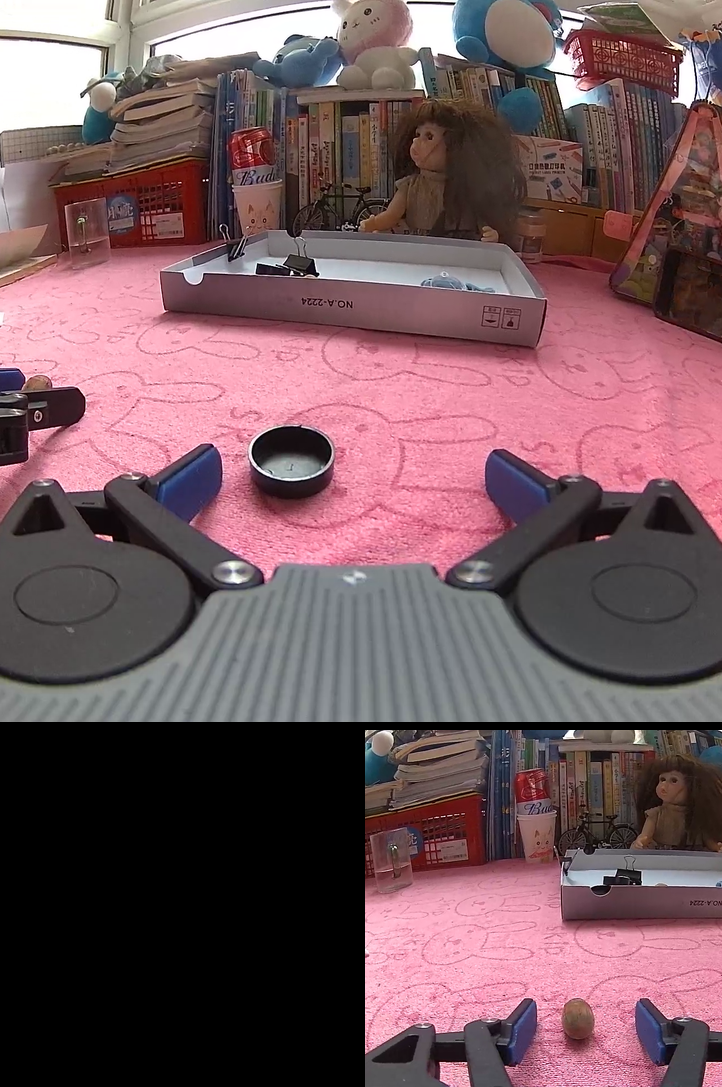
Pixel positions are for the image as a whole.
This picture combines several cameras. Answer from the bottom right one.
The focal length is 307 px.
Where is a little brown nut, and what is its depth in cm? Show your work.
Position in the image: (577, 1018)
Edges: (578, 998), (578, 1040)
Size in the image = 1040 - 998 = 42 px
Physical size ≈ 2.2 cm
Depth = focal length · physical size / size in the image = 307 · 2.2 / 42 = 16.1 cm
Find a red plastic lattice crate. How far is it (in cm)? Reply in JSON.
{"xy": [426, 834], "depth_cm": 56.0}
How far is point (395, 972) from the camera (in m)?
0.210
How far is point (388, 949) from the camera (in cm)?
24.6
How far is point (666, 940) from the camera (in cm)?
26.1
